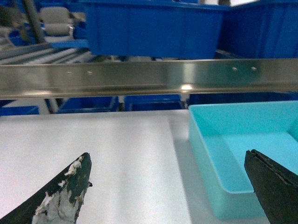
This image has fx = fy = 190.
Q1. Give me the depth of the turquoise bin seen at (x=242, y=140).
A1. roughly 19.6 in

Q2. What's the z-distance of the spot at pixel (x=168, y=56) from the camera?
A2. roughly 25.3 in

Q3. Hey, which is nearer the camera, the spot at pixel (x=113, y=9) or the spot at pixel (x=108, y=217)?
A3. the spot at pixel (x=108, y=217)

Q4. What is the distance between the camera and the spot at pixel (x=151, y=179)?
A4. roughly 16.0 in

